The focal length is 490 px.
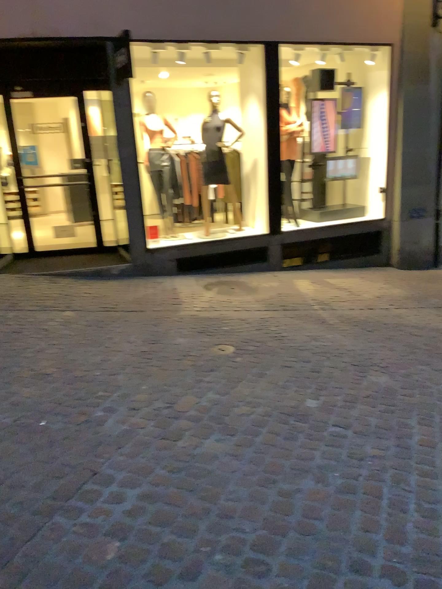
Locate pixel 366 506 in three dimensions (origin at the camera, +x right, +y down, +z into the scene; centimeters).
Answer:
(58, 87, 194)

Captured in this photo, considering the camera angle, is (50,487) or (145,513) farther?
(50,487)

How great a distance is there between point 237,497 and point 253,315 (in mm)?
2838

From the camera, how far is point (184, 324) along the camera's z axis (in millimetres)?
4371

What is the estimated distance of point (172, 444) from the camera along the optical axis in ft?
7.74

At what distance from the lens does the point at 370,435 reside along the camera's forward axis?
97.6 inches

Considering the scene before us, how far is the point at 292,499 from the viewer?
197 cm

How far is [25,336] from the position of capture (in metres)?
3.95

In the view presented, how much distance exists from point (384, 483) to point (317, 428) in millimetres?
512

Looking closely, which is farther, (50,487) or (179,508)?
(50,487)

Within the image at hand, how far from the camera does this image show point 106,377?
3.13 meters

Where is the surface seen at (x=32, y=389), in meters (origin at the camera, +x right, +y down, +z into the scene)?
(-1.14, 0.61, 2.95)

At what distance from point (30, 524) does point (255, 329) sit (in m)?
2.72

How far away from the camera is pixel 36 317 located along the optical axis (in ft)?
14.5

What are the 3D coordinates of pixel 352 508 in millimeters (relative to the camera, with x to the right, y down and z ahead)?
(520, 868, 1919)

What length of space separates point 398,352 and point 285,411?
1439 millimetres

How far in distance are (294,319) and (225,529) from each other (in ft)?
9.81

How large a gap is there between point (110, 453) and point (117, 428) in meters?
0.23

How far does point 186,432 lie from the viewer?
247cm

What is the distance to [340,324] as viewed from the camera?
454 cm
